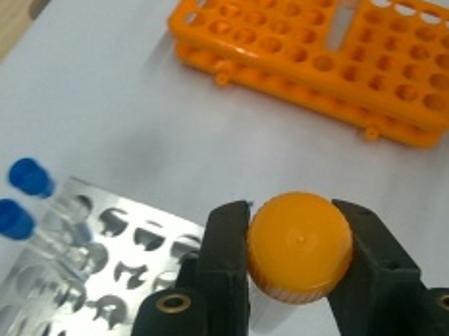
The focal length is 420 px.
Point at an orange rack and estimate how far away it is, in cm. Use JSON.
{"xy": [249, 22], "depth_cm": 35.3}
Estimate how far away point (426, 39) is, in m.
0.353
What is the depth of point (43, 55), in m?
0.383
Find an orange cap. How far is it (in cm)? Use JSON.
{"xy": [299, 236], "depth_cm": 8.8}
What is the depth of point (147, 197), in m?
0.329
